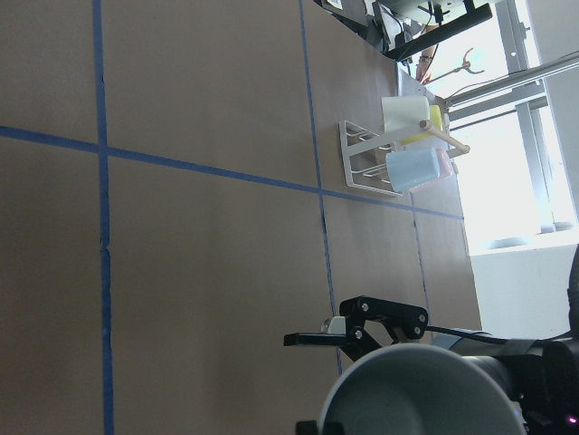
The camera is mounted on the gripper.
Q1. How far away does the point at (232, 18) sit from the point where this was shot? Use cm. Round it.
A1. About 64 cm.

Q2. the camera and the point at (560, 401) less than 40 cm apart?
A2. yep

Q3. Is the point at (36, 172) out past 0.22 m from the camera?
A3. yep

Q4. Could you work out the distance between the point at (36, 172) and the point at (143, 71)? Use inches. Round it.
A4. It comes to 7 in.

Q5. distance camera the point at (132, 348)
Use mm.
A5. I'd estimate 426 mm.

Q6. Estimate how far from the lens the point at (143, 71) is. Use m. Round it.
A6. That's 0.50 m.

